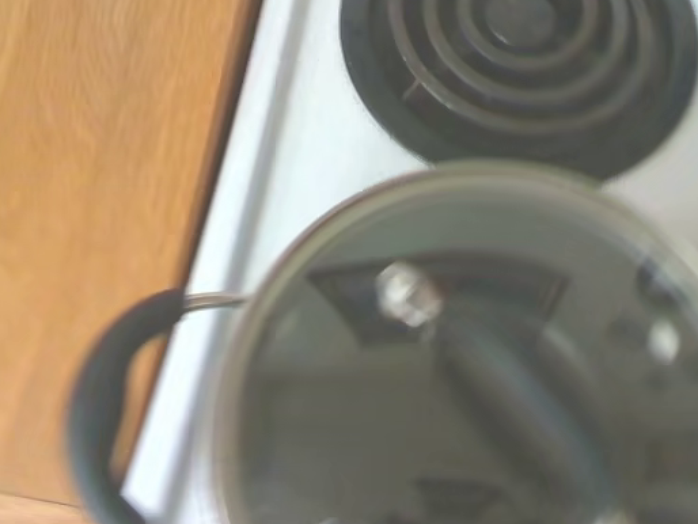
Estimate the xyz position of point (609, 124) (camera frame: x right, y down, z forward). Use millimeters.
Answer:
(127, -68, 397)

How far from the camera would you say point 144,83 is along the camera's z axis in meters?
0.40

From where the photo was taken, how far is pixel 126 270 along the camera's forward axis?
0.37 meters

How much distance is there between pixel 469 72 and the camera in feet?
1.30

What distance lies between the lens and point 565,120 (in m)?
0.39

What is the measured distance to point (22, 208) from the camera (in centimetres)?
37.7

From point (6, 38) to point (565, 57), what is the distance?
27.4cm

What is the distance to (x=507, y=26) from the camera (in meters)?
0.41

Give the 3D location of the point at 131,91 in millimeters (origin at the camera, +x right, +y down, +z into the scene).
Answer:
(-105, -82, 397)

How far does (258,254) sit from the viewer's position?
0.38 metres

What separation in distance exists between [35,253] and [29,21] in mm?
120

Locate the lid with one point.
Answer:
(499, 379)

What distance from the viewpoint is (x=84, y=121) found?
39.1 cm

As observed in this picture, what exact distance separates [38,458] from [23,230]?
0.333ft

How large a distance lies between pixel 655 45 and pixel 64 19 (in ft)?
0.97
